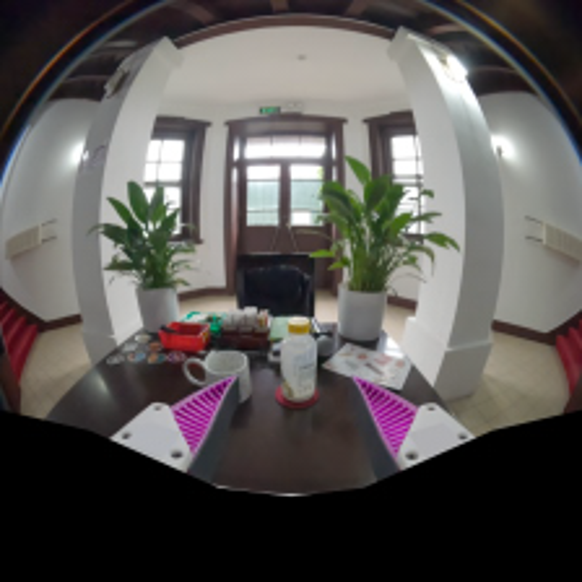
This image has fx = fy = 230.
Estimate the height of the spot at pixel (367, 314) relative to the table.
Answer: about 8.9 cm
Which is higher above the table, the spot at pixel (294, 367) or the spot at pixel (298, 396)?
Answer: the spot at pixel (294, 367)
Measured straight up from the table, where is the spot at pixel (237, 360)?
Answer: about 6.1 cm
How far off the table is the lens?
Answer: about 32.5 cm
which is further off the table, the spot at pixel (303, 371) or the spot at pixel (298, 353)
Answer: the spot at pixel (298, 353)
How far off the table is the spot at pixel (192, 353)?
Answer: about 0.0 cm
